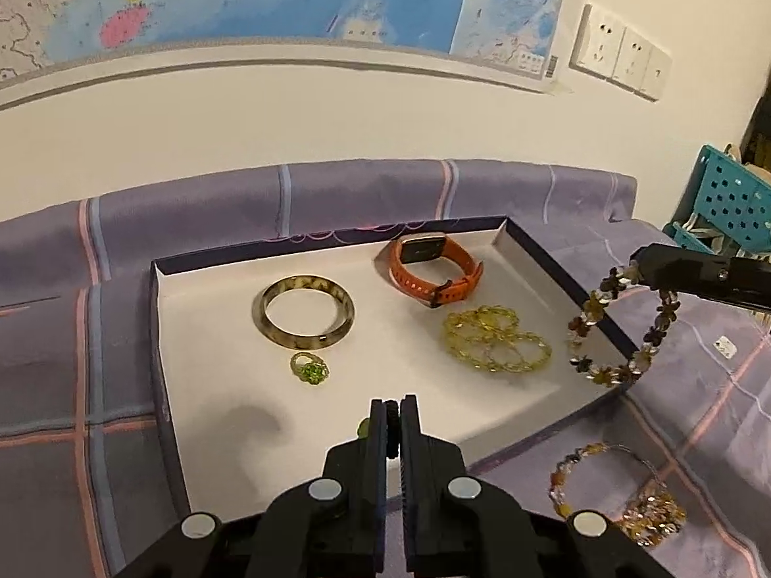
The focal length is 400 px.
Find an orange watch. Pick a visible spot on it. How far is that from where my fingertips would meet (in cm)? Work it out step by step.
Where the fingertips would meet: at (387, 415), depth: about 13.1 cm
Orange watch: at (418, 246), depth: about 31.2 cm
Forward = object depth - fingertip depth = 31.2 - 13.1 = 18.1 cm
Right of the fingertips: about 2.4 cm
Down from the fingertips: about -8.5 cm
Total distance = sqrt(forward^2 + right^2 + down^2) = sqrt(18.1^2 + 2.4^2 + (-8.5)^2) = 20.1 cm
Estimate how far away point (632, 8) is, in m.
0.34
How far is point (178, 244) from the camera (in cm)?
29.5
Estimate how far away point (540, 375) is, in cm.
26.1
